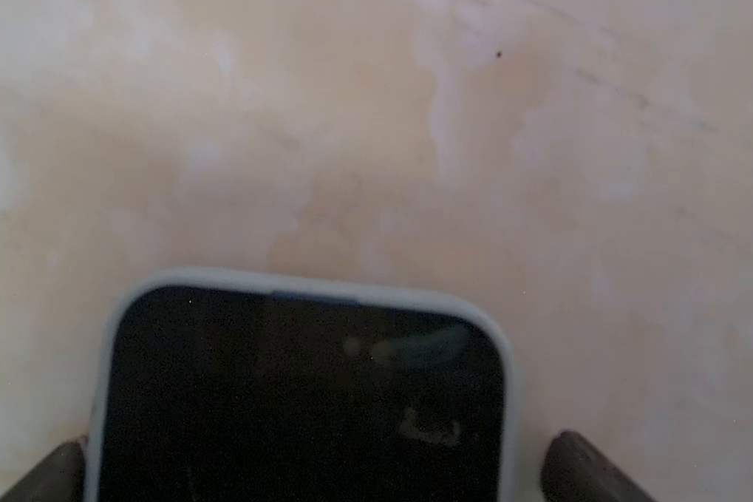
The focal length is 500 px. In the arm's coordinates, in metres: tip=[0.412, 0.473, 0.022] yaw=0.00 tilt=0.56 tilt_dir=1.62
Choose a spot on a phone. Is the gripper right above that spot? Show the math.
Phone: at (300, 449)
Spot straight below the gripper: (310, 462)
Error right in the picture ~ -0.002 m
Error up in the picture ~ 0.004 m
Picture right, in the arm's axes = (cos(yaw), sin(yaw)) = (cos(0.00), sin(0.00)) = (1.000, 0.000)
Picture up, in the arm's axes = (-sin(yaw), cos(yaw)) = (0.000, 1.000)
Move = error right * picture right + error up * picture up = -0.002 * (1.000, 0.000) + 0.004 * (0.000, 1.000) = (-0.002, 0.004) m
Target = tip + move = (0.412, 0.473) + (-0.002, 0.004) = (0.410, 0.477) m
Distance to move = sqrt((-0.002)**2 + 0.004**2) = 0.004 m
Lined up (within 0.02 m)? 0.004 < 0.02, so yes
